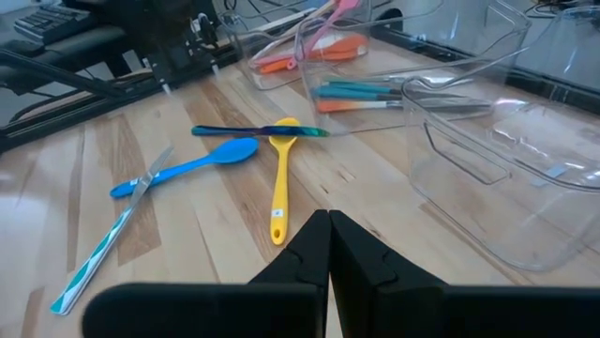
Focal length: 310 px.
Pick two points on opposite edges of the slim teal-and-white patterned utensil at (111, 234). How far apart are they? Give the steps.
Real span ≈ 23.7 cm
Edge pixels: (56, 314), (172, 147)
Span in the image = sqrt((172 - 56)^2 + (314 - 147)^2) = 203 px
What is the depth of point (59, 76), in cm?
53.1
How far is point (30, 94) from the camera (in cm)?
66.9
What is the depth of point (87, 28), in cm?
84.0
